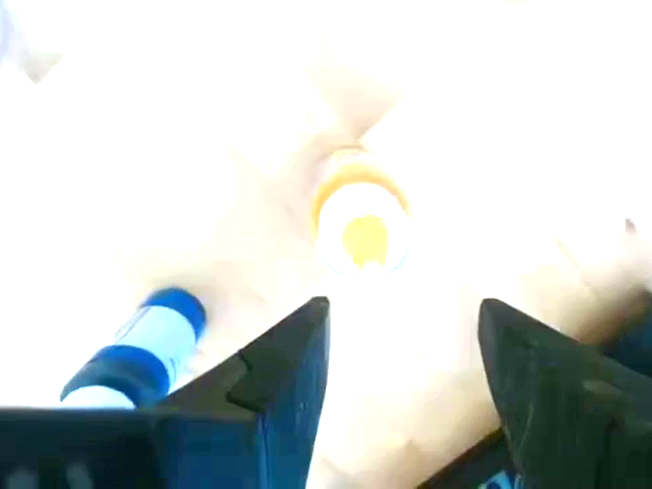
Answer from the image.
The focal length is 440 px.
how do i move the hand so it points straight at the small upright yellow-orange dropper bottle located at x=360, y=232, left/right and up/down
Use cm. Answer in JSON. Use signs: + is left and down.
{"left_cm": 1.2, "down_cm": -1.4}
